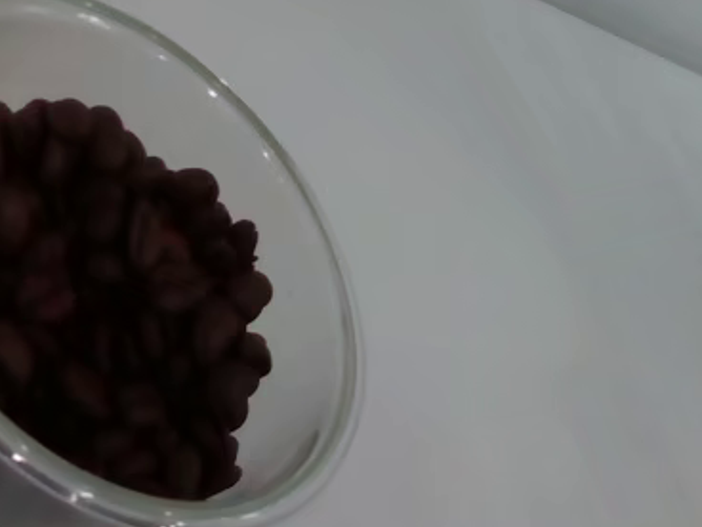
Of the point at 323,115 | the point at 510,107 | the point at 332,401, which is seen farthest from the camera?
the point at 510,107

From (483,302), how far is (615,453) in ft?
0.224

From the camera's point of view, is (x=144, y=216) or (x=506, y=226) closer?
(x=144, y=216)

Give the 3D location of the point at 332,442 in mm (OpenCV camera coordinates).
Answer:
(-3, 26, 171)

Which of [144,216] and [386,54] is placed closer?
[144,216]

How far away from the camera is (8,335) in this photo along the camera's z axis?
0.162 metres

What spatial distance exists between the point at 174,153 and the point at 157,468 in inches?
2.10

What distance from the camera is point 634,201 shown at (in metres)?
0.526

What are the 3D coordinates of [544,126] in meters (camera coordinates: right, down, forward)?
(0.083, -0.058, 0.499)

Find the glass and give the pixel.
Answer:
(292, 283)

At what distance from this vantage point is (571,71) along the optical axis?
1.824 feet

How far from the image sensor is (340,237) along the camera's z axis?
346 mm

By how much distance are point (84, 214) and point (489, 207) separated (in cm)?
26.4

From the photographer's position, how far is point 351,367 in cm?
18.2

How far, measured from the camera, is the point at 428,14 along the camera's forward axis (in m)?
0.472

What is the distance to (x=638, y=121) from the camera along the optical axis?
0.587m

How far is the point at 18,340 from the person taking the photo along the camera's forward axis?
162 millimetres

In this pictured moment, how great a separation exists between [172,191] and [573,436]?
22.8 centimetres
